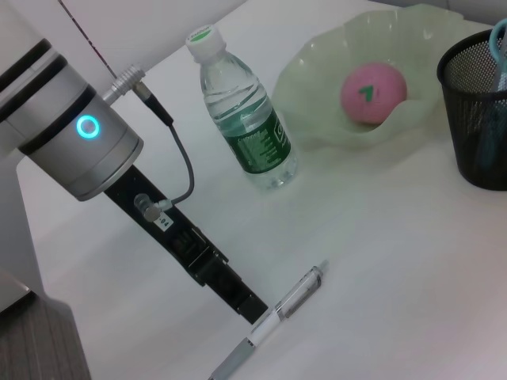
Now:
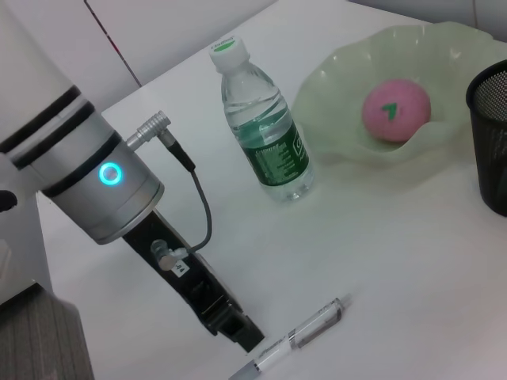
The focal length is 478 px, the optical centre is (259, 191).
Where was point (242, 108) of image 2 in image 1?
[222, 97]
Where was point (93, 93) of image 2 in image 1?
hidden
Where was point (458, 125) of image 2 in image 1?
[432, 102]
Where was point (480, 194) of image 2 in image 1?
[457, 168]
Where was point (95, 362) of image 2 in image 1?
[91, 356]
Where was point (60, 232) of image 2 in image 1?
[49, 234]
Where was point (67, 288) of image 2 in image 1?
[59, 287]
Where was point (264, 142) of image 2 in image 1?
[246, 131]
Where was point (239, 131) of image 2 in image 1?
[220, 121]
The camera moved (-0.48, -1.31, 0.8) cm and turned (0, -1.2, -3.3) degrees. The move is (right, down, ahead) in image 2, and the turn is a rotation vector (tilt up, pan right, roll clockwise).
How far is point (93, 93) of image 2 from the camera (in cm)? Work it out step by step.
In image 1: hidden, so can't triangulate
Estimated depth: about 86.9 cm
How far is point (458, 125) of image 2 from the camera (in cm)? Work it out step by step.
In image 1: (432, 102)
Lens distortion: small
Without the rotation = (432, 102) rotated by (0, 1.2, 3.3) degrees = (448, 112)
Parallax in y = 112 - 125 = -13 px
Pixels from centre = 112 - 191 = -79 px
Depth = (focal length * move down - pixels from centre * move ahead) / parallax = (478 * (-1.31) - (-79) * 0.8) / (-13) = (-626.18 - (-63.2)) / (-13) = -562.98 / (-13) = 43.3 cm
